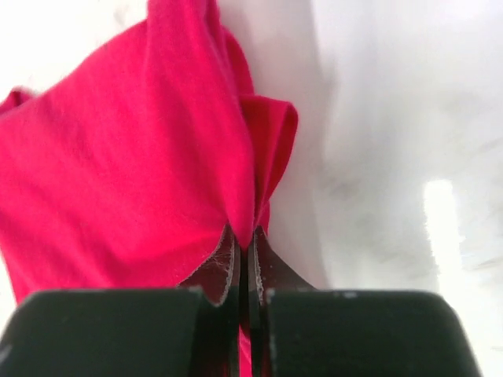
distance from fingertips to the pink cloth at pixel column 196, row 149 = 46 mm
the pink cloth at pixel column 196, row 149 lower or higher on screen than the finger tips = higher
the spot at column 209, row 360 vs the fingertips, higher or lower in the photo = lower
